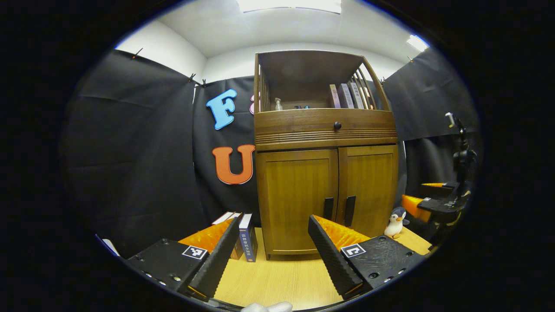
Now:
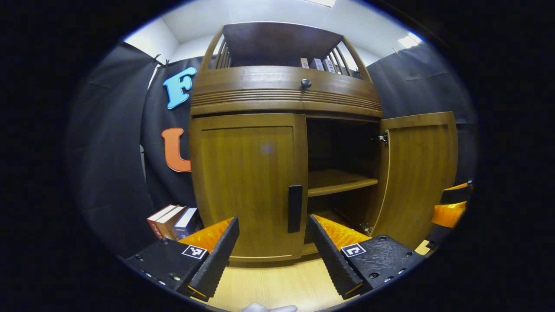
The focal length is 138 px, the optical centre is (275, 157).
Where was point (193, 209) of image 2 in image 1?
[249, 215]
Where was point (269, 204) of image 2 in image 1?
[311, 210]
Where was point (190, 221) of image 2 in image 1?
[249, 223]
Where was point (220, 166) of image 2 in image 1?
[279, 186]
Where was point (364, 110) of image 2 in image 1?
[381, 139]
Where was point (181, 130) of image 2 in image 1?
[230, 149]
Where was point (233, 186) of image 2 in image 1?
[288, 198]
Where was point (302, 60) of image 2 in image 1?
[331, 86]
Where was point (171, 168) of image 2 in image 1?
[222, 181]
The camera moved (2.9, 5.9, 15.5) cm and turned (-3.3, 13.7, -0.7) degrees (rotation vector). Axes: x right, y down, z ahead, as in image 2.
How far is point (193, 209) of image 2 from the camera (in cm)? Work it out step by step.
Same point in image 1: (249, 215)
Lens distortion: too large to triangulate
Depth ≈ 40.4 cm
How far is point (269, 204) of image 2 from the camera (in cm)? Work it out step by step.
Same point in image 1: (311, 210)
Lens distortion: too large to triangulate
Depth ≈ 31.8 cm
